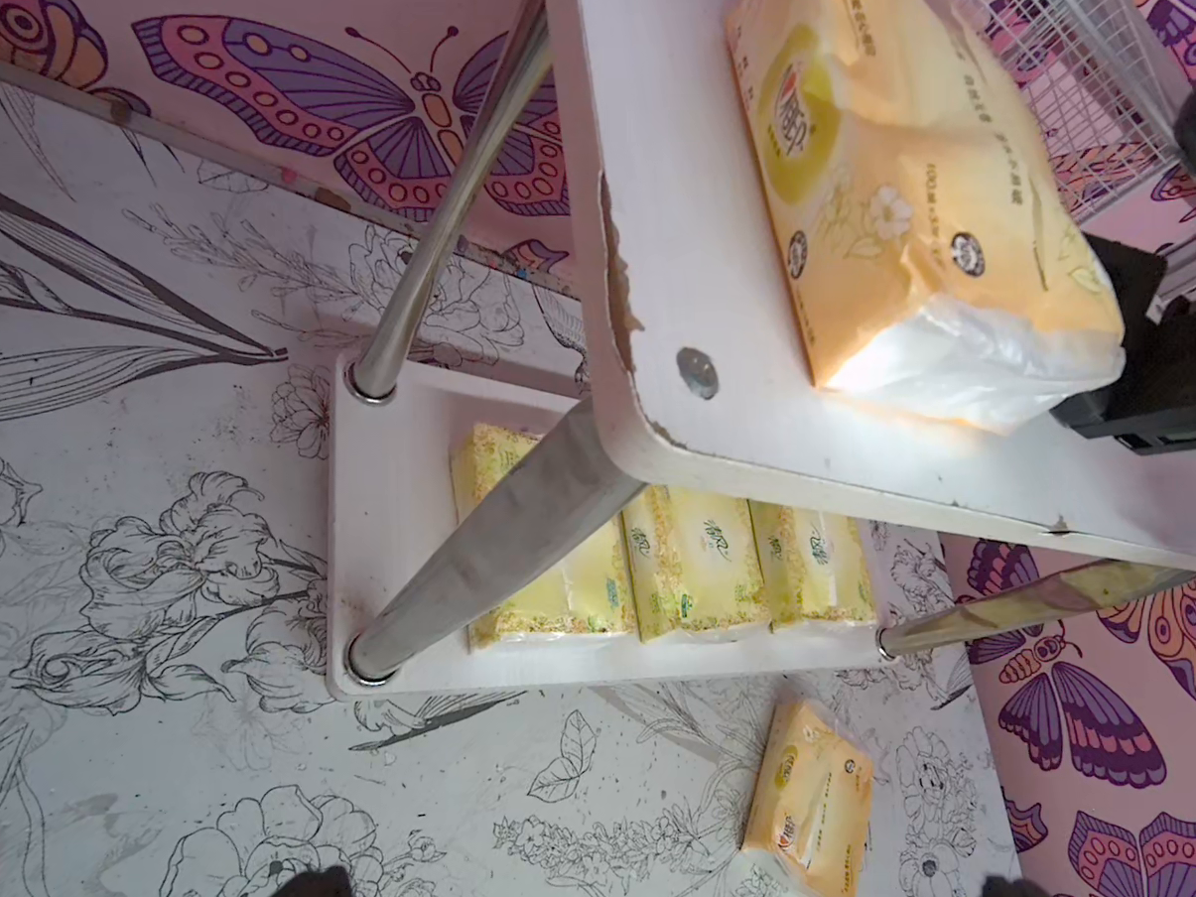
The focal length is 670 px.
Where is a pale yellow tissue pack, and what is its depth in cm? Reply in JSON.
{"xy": [954, 305], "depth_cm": 15.7}
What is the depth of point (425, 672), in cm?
36.9
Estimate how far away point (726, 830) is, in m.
0.53
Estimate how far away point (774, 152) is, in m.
0.18
